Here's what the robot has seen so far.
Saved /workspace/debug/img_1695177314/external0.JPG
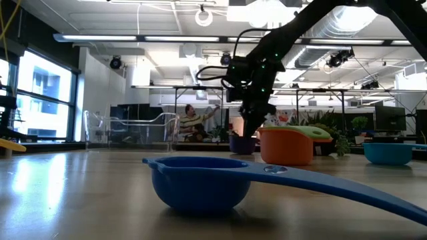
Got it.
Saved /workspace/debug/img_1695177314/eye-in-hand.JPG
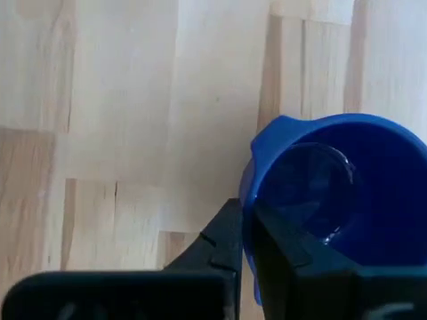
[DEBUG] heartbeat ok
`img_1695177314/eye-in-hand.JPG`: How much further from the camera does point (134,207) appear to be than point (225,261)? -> 82 mm.
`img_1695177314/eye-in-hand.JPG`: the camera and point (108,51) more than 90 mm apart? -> Yes.
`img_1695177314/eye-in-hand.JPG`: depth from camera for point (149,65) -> 140 mm.
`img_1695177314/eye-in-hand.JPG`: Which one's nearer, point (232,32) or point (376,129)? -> Point (376,129).
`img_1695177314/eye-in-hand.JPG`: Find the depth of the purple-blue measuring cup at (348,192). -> 145 mm.
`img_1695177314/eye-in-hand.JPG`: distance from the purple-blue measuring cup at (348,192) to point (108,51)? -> 137 mm.
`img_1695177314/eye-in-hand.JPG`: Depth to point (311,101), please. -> 146 mm.
